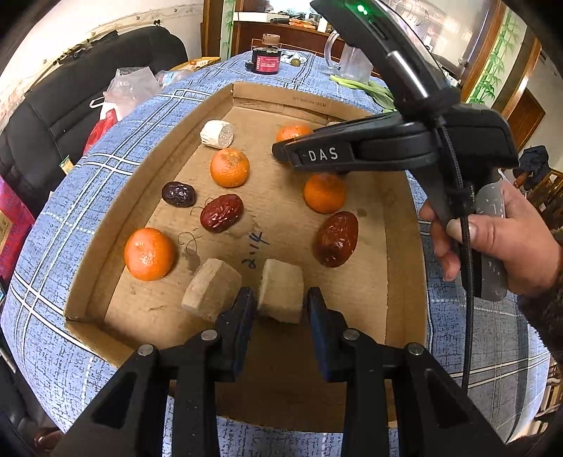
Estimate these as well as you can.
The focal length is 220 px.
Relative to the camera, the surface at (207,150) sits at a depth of 0.193 meters.
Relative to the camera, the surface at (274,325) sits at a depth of 0.123 meters.
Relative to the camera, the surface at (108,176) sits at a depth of 0.156 meters.
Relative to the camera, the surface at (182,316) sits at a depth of 0.116 meters.
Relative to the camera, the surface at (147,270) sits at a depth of 0.109 meters.
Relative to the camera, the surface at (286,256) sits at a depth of 0.147 meters.
